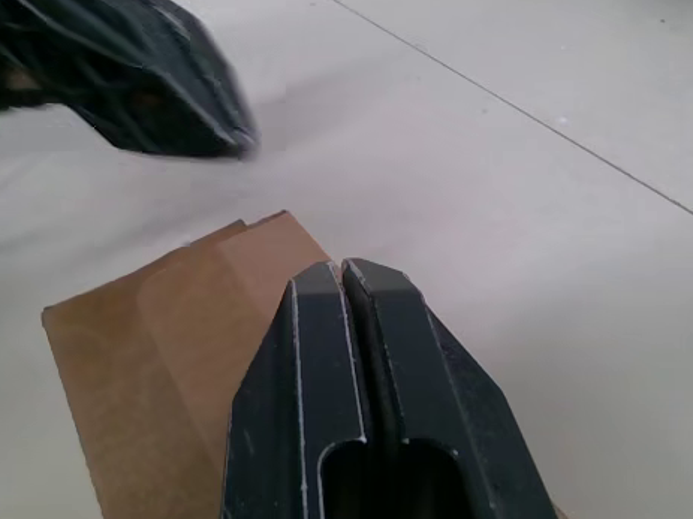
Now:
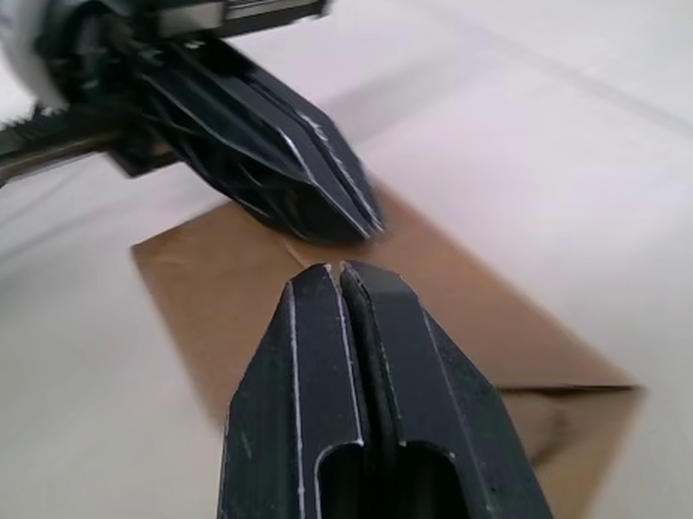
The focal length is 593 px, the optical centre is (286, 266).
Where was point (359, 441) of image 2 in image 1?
on the gripper
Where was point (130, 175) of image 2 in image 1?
moved
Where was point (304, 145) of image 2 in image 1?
moved
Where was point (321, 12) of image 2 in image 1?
moved
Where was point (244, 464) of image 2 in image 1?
on the gripper
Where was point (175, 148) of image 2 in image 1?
moved
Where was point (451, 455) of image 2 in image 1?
on the gripper
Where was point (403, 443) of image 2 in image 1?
on the gripper
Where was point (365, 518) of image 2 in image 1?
on the gripper
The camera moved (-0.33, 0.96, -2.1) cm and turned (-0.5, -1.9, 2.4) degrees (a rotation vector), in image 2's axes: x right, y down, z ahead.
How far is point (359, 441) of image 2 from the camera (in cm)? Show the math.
In image 1: it moves with the camera, so can't triangulate
Depth by eye ≈ 6.0 cm
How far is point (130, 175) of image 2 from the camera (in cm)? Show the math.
In image 1: it moved, so can't triangulate
Depth by eye ≈ 16.9 cm
